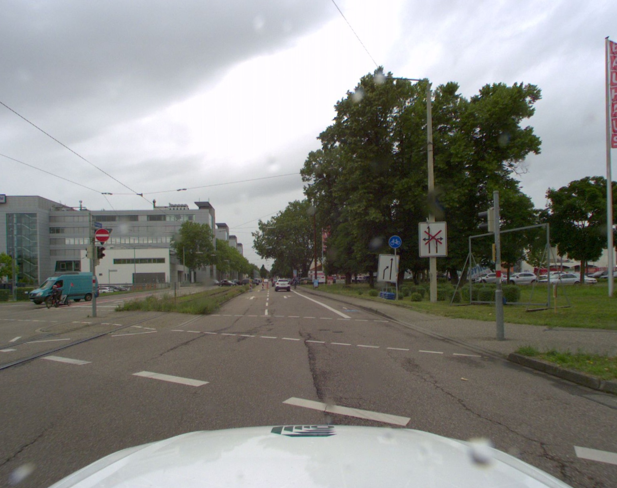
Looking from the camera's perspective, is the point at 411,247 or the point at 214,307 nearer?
the point at 214,307

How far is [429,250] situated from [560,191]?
18.9m

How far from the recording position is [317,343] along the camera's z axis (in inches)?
335

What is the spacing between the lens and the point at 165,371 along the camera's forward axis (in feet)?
19.5

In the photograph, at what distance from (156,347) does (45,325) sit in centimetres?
735

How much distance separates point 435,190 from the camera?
33.9 meters

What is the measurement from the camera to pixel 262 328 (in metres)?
11.1

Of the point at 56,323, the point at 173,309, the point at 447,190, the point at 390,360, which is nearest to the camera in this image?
the point at 390,360

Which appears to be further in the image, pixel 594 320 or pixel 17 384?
pixel 594 320

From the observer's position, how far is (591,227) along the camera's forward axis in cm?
2843

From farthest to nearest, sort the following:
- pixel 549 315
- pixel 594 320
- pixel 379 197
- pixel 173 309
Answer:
pixel 379 197 > pixel 173 309 > pixel 549 315 > pixel 594 320

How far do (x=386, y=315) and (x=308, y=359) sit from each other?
832 centimetres

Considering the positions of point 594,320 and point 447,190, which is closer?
point 594,320

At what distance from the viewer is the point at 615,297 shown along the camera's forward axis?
1614 centimetres

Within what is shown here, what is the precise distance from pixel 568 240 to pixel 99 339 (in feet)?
109

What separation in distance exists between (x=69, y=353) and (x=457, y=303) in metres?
14.7

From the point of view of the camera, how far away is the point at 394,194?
39.0 m

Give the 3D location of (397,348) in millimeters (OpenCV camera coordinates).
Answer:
(1821, 2138, 7860)

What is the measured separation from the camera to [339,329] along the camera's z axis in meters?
10.7

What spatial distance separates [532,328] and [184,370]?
8744mm

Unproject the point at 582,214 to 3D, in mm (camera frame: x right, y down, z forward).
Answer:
(20971, -2087, 30629)

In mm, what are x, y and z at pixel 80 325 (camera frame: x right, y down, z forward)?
(-7654, 2688, 12543)

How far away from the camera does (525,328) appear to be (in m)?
10.1
